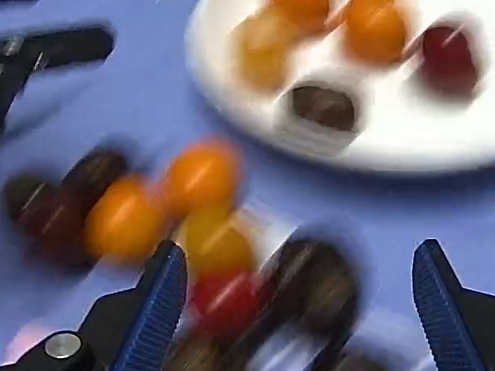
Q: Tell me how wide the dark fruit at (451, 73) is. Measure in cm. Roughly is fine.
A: 3 centimeters
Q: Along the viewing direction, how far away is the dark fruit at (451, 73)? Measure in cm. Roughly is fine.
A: 25 centimeters
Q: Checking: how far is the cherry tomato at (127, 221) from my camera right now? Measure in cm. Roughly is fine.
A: 20 centimeters
